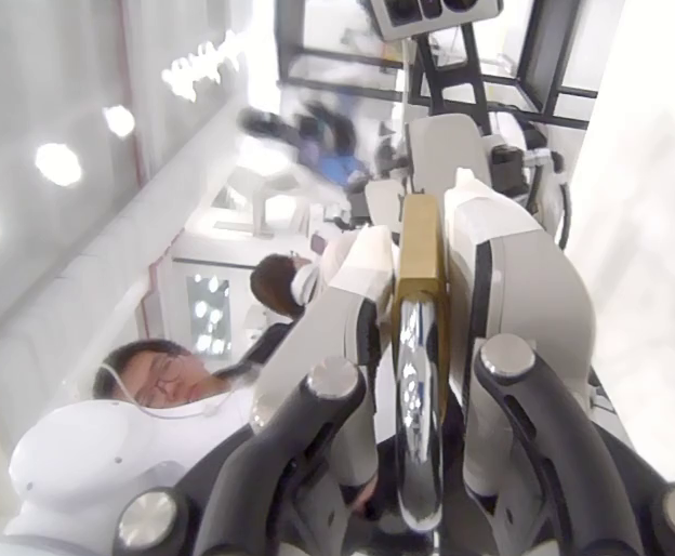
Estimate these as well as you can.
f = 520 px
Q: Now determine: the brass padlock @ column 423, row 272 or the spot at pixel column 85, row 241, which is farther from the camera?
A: the spot at pixel column 85, row 241
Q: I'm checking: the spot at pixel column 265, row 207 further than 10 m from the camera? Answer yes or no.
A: no
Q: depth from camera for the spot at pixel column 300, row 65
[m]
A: about 1.42 m
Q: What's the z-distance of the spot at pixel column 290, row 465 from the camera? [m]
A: about 0.08 m
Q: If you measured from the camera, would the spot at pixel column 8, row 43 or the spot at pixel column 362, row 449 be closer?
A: the spot at pixel column 362, row 449
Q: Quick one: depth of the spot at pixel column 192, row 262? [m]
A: about 5.42 m
